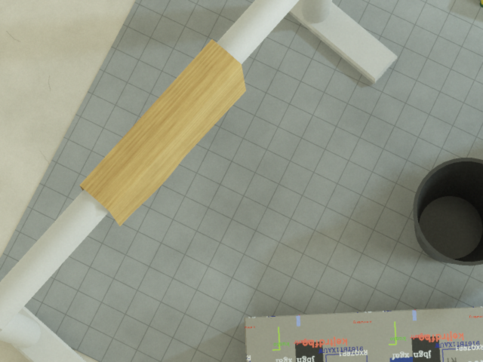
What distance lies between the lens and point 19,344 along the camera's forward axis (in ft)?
3.60

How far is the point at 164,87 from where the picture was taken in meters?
1.19

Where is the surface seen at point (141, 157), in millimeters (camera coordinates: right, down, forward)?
(-72, -17, 991)

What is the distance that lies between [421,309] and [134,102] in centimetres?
30.4

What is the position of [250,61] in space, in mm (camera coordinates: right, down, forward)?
(8, -104, 1196)

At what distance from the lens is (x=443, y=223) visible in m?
1.17

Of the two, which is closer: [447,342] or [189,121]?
[189,121]

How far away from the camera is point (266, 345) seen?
1100mm

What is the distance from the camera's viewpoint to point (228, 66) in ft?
3.29

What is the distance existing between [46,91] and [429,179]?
34.2 centimetres

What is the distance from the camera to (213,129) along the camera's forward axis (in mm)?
1186

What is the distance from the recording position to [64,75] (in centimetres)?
119.5

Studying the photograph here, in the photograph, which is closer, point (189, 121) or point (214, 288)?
point (189, 121)

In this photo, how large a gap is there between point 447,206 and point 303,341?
17.8 centimetres

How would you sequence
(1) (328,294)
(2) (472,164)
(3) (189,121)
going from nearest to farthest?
(3) (189,121)
(2) (472,164)
(1) (328,294)

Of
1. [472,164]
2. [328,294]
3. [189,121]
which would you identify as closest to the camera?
[189,121]

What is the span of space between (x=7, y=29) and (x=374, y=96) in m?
0.32

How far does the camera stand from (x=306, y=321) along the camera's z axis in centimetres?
110.3

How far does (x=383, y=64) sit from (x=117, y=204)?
30.8 centimetres

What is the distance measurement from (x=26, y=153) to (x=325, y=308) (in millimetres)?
288

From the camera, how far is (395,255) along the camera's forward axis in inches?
45.93

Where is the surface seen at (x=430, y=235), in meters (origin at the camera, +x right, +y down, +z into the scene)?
(0.160, 0.046, 1.165)

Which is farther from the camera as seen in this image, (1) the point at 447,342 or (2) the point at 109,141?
(2) the point at 109,141
